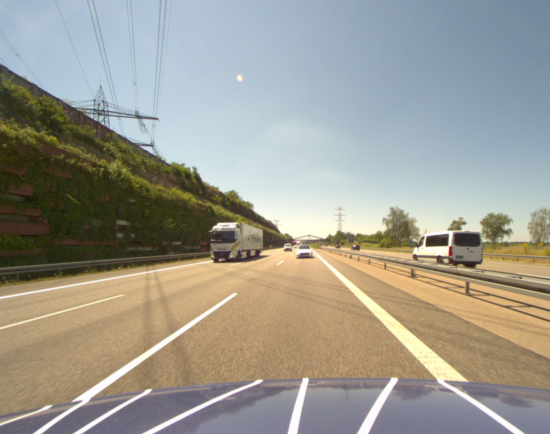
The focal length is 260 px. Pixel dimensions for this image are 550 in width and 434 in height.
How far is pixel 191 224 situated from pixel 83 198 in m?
18.2

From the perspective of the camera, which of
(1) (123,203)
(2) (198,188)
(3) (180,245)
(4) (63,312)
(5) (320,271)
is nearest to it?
(4) (63,312)

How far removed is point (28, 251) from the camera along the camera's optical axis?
56.2 feet

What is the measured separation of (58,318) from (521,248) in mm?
17407

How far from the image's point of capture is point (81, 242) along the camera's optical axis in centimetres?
2113

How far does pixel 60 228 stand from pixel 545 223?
91153 mm

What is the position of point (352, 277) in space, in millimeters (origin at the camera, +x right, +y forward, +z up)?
(3731, 11808, -2866)

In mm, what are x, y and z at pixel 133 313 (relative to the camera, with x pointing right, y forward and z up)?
(-3571, 6985, -2517)

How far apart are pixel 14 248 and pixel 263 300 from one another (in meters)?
16.4

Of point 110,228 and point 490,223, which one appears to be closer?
point 110,228

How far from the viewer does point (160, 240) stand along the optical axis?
31022mm

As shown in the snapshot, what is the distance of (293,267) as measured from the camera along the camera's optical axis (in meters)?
18.5

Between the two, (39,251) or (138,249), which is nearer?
(39,251)

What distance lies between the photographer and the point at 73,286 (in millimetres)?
12597

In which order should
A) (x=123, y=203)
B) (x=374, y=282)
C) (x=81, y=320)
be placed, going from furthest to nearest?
1. (x=123, y=203)
2. (x=374, y=282)
3. (x=81, y=320)

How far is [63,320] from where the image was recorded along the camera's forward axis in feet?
22.0

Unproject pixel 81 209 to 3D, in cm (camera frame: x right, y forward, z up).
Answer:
(-1434, 2188, 36)

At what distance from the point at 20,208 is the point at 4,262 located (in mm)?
3513

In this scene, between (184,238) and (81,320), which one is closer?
(81,320)

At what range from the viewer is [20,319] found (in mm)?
6947

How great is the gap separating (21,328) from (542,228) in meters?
90.3

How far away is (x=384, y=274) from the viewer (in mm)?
12602

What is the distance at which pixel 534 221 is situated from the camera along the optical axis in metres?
60.9
